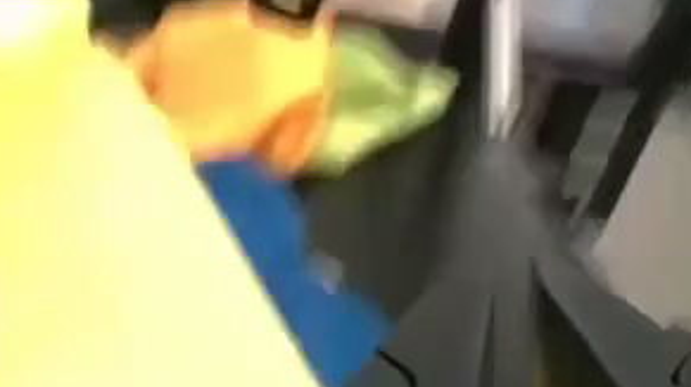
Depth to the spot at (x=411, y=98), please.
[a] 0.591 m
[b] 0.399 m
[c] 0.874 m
a
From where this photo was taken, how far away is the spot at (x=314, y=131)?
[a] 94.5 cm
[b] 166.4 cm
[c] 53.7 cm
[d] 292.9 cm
c
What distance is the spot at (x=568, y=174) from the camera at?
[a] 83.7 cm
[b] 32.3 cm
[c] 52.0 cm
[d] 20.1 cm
a
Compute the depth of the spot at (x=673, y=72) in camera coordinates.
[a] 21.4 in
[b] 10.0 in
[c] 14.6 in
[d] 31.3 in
d
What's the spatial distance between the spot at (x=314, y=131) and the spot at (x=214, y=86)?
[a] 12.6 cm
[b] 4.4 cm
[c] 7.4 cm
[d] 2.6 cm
c
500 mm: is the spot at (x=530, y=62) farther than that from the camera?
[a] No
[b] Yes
b
